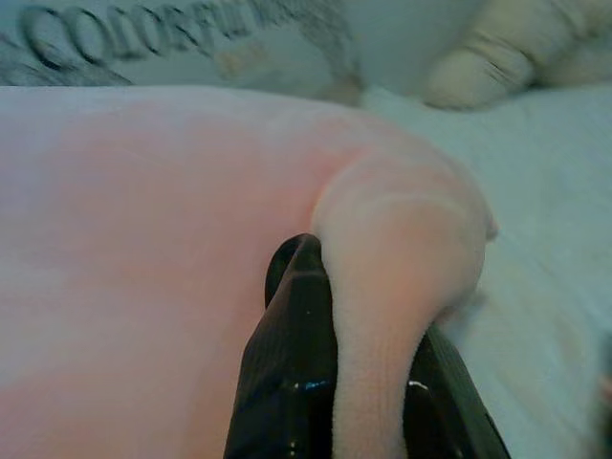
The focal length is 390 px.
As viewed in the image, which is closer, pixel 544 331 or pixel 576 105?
pixel 544 331

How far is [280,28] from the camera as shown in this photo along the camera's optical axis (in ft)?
2.708

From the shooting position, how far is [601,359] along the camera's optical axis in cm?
31.1

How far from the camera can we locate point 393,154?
11.2 centimetres

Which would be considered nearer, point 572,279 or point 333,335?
point 333,335

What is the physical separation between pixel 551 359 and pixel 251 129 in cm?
32.3

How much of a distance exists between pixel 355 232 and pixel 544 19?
3.381 ft

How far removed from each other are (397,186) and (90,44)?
464 mm

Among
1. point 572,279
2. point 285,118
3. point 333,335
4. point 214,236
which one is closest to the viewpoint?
point 333,335

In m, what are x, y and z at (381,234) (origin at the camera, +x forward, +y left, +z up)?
(0.071, -0.014, -0.001)

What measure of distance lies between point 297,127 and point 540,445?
10.91 inches

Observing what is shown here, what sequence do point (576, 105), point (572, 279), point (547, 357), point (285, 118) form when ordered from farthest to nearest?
point (576, 105)
point (572, 279)
point (547, 357)
point (285, 118)

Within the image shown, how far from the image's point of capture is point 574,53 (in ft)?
2.910

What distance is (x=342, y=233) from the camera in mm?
76

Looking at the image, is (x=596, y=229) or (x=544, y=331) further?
(x=596, y=229)

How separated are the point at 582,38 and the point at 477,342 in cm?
88.6

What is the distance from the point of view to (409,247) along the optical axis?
69 mm

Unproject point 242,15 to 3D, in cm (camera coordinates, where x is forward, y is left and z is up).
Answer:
(69.7, 11.1, 38.3)

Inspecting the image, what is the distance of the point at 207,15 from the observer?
0.606m

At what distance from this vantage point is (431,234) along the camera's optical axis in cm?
7.3

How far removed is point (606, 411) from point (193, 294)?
12.61 inches

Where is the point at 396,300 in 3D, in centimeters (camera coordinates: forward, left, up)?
(6.2, -1.5, -1.2)

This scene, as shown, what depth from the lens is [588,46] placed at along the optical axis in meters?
0.888
